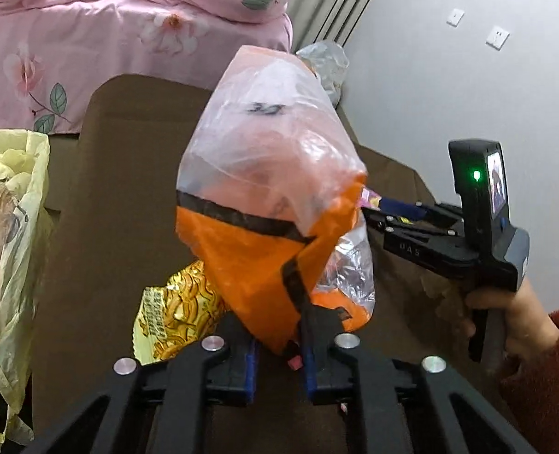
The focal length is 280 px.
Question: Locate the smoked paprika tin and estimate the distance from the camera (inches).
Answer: can't see any smoked paprika tin

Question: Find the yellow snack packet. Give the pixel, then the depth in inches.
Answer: (178, 310), 4.0 inches

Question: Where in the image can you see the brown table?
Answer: (127, 213)

